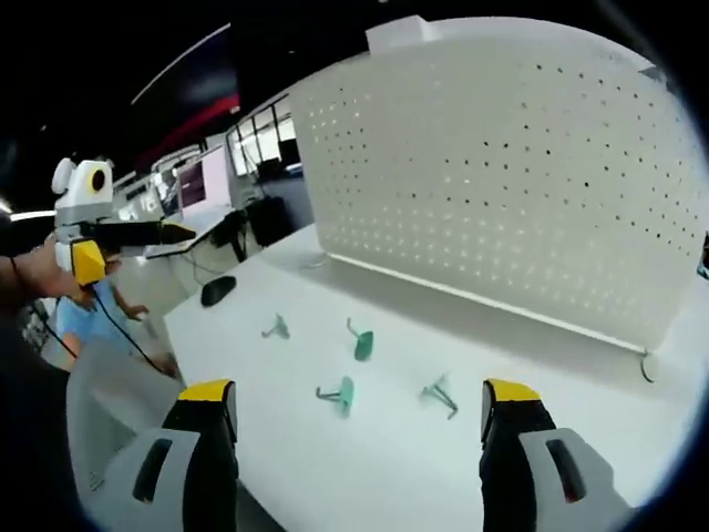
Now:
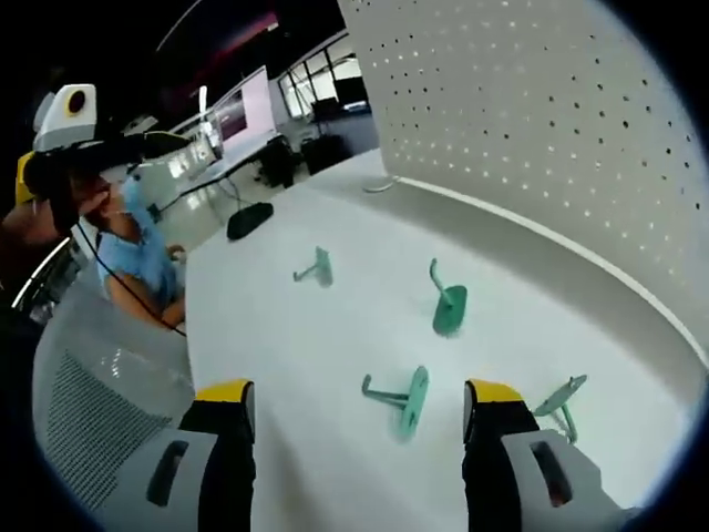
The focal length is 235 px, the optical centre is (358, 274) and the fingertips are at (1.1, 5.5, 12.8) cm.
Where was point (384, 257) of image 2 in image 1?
[322, 317]
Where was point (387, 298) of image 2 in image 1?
[324, 343]
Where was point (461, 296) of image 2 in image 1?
[370, 337]
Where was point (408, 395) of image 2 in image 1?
[340, 392]
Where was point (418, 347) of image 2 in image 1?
[345, 368]
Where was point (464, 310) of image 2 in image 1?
[372, 345]
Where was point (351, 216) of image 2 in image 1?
[297, 288]
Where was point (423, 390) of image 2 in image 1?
[351, 389]
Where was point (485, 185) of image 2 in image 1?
[398, 260]
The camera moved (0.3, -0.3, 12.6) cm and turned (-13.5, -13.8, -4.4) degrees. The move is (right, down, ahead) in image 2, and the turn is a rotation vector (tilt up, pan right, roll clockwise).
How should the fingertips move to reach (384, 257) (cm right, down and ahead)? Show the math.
In image 1: (322, 317)
Lens distortion: small
With the camera's turn undone = (322, 317) rotated by (13.5, 13.8, 4.4) degrees = (378, 260)
Shift in x = 378 - 384 = -6 px, too small to triangulate
Estimated depth ≈ 24.0 cm
Right of the camera = (x - centre x) × depth / focal length = (384 - 358) × 24.0 / 235 = 2.7 cm
Down from the camera = (y - centre y) × depth / focal length = (257 - 274) × 24.0 / 235 = -1.7 cm
Offset = (right, down, depth) - fingertips = (2.7, -1.7, 24.0) - (1.1, 5.5, 12.8) = (1.6, -7.2, 11.2) cm
Between the fingers? no
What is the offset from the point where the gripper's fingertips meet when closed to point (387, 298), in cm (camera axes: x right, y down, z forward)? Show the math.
In image 1: (324, 343)
Lens distortion: too large to triangulate
Estimated depth ≈ 20.0 cm
Right of the camera = (x - centre x) × depth / focal length = (387 - 358) × 20.0 / 235 = 2.5 cm
Down from the camera = (y - centre y) × depth / focal length = (298 - 274) × 20.0 / 235 = 2.0 cm
Offset = (right, down, depth) - fingertips = (2.5, 2.0, 20.0) - (1.1, 5.5, 12.8) = (1.4, -3.5, 7.2) cm
Between the fingers? no
